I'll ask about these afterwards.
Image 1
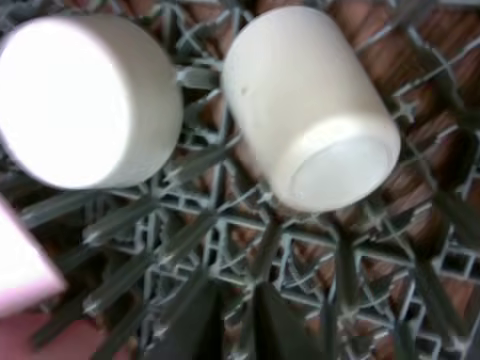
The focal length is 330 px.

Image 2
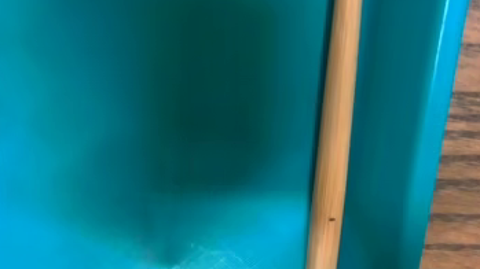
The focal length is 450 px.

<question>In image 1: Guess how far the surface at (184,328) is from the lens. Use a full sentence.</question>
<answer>Relative to the camera, the surface at (184,328) sits at a depth of 65 mm.</answer>
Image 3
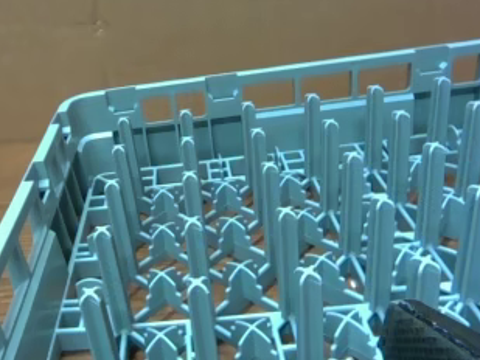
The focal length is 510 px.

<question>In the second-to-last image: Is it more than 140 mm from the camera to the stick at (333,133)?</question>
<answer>no</answer>
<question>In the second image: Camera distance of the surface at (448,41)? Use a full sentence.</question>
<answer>The surface at (448,41) lies at roughly 80 mm from the camera.</answer>
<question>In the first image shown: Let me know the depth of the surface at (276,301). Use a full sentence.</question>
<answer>Measured from the camera, the surface at (276,301) is 77 mm away.</answer>
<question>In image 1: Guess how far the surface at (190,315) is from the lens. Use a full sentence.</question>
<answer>Measured from the camera, the surface at (190,315) is 70 mm away.</answer>
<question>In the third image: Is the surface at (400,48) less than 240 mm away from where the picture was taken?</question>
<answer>no</answer>
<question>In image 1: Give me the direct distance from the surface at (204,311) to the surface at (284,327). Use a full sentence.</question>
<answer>The surface at (204,311) and the surface at (284,327) are 19 mm apart.</answer>
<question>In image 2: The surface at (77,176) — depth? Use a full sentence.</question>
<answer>The range from the camera to the surface at (77,176) is 105 mm.</answer>
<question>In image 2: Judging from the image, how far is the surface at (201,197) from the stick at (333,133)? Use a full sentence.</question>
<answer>As the crow flies, the surface at (201,197) to the stick at (333,133) is 34 mm.</answer>
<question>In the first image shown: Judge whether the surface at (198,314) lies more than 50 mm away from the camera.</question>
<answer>yes</answer>
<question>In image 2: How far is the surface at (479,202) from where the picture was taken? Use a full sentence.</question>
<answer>The camera sees the surface at (479,202) at a depth of 107 mm.</answer>
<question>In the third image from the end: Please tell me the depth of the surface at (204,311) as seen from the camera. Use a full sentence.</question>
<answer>The distance from the camera to the surface at (204,311) is 74 mm.</answer>
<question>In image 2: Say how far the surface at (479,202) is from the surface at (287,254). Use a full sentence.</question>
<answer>The straight-line distance between the surface at (479,202) and the surface at (287,254) is 49 mm.</answer>
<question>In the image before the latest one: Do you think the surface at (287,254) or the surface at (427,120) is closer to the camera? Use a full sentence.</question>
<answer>Of the surface at (287,254) and the surface at (427,120), the lower depth value goes to the surface at (427,120).</answer>
